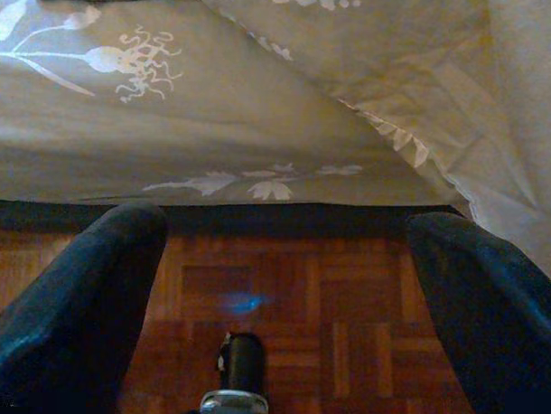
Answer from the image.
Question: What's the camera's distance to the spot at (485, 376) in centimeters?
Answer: 7.0 cm.

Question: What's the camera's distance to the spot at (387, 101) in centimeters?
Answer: 23.5 cm.

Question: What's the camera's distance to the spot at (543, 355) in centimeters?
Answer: 5.8 cm.

